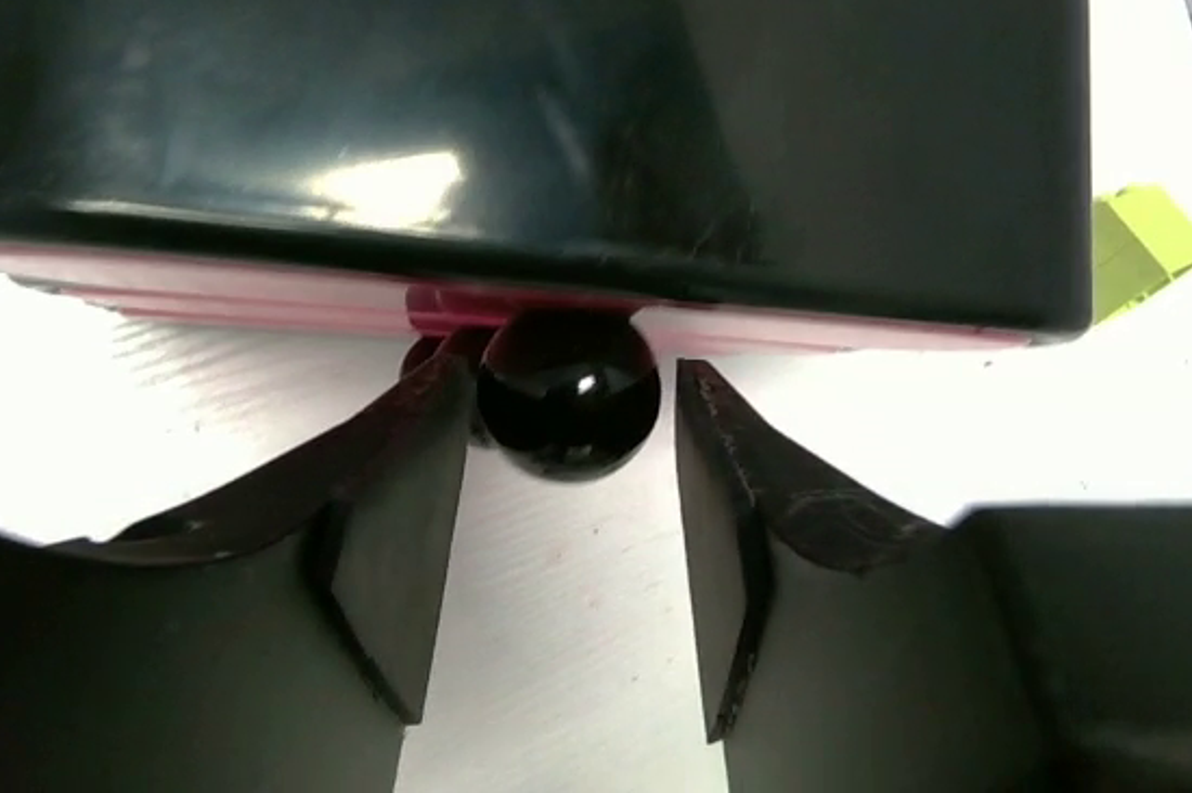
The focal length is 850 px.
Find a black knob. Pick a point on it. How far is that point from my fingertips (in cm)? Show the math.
Where the fingertips would meet: at (568, 377), depth ≈ 14.9 cm
Black knob: at (568, 375), depth ≈ 13.3 cm
Forward = object depth − fingertip depth = 13.3 − 14.9 = -1.6 cm
Right of the fingertips ≈ 0.1 cm
Down from the fingertips ≈ -0.2 cm
Straight-line distance = √(forward² + right² + down²) = √((-1.6)² + 0.1² + (-0.2)²) = 1.6 cm
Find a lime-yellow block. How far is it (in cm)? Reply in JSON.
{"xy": [1147, 241], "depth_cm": 34.9}
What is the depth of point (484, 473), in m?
0.288
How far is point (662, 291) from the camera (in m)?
0.118
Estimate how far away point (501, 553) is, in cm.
28.7
